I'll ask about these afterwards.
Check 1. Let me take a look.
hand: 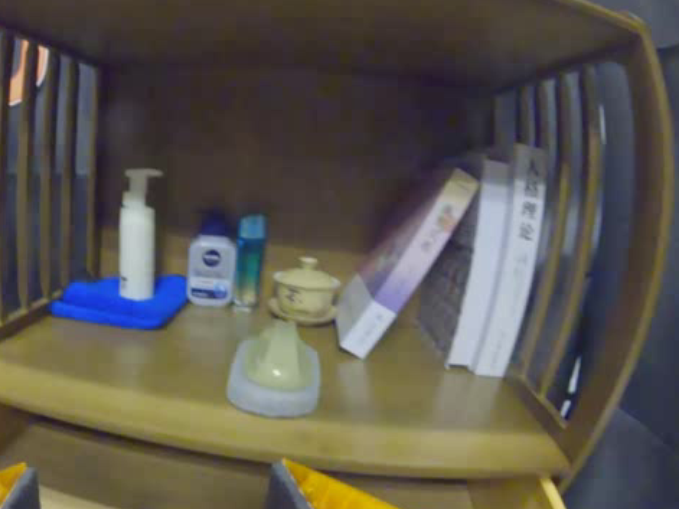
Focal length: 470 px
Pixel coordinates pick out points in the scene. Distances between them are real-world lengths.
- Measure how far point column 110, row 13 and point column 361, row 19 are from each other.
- 229 mm
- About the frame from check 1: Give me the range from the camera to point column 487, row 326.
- 477 mm
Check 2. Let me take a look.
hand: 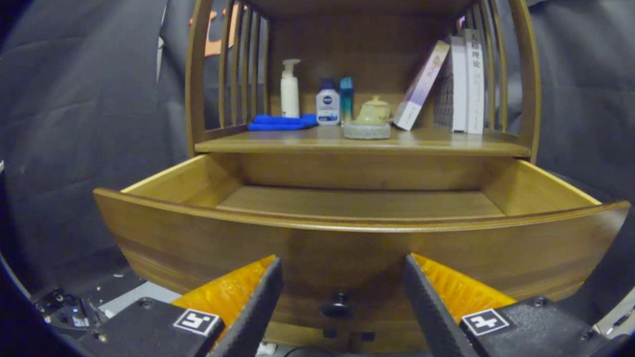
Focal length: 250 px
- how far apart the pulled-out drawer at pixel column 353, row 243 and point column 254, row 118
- 544 mm
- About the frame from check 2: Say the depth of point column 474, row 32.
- 363 mm
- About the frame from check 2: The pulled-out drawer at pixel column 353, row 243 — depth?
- 141 mm
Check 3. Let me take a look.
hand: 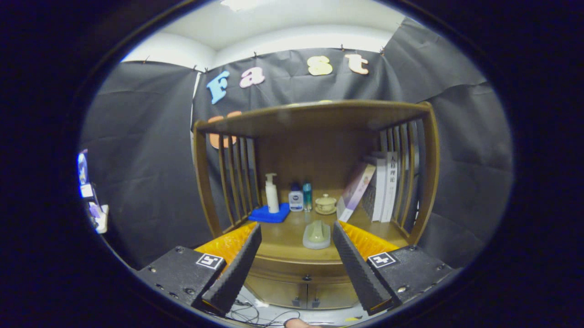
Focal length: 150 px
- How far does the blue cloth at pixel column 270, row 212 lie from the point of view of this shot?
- 549 mm
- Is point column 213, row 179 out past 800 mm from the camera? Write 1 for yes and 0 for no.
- 1
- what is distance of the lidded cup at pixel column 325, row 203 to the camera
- 531 mm
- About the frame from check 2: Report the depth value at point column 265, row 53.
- 614 mm
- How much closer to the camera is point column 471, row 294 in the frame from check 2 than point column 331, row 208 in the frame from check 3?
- 449 mm
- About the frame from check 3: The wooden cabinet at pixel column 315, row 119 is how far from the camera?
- 334 mm
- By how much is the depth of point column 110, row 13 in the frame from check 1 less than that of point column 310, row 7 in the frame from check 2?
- 157 mm
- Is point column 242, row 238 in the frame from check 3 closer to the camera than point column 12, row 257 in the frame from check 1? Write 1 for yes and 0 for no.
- 1
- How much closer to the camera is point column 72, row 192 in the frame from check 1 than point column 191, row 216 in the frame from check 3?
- 377 mm
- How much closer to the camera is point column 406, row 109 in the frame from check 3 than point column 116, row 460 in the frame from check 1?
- 164 mm
